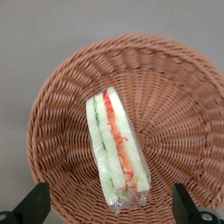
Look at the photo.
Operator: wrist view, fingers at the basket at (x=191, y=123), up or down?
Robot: From the wrist cam's viewpoint, getting the tool on the basket at (x=191, y=123) means going up.
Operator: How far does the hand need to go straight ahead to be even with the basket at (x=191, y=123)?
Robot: The gripper's remaining advance to be level with the basket at (x=191, y=123) is 15.8 centimeters.
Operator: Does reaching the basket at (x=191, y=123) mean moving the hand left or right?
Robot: Relative to my fingers, the basket at (x=191, y=123) is on my right.
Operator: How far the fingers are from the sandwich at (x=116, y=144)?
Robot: Measured from the fingertips, the sandwich at (x=116, y=144) is 7.5 centimeters away.
